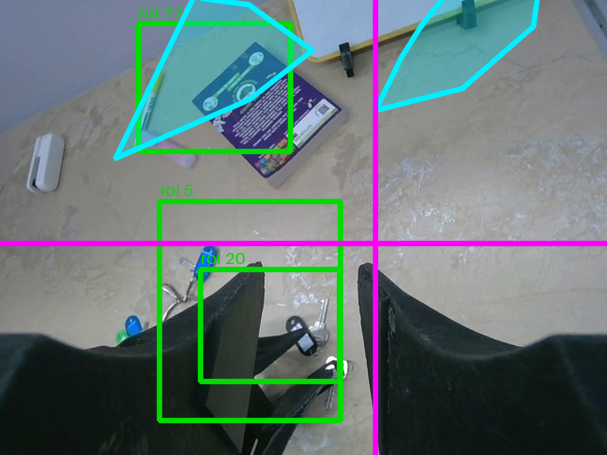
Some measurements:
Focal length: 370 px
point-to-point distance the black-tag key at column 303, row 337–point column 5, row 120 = 0.767 meters
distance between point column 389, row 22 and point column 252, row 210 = 0.288 meters
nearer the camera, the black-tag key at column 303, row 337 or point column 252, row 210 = The black-tag key at column 303, row 337
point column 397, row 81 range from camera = 0.463 meters
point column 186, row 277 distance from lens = 0.493 meters
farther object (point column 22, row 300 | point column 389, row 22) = Point column 22, row 300
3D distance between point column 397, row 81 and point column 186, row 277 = 0.371 meters
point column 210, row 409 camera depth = 0.074 meters
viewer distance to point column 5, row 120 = 0.738 meters
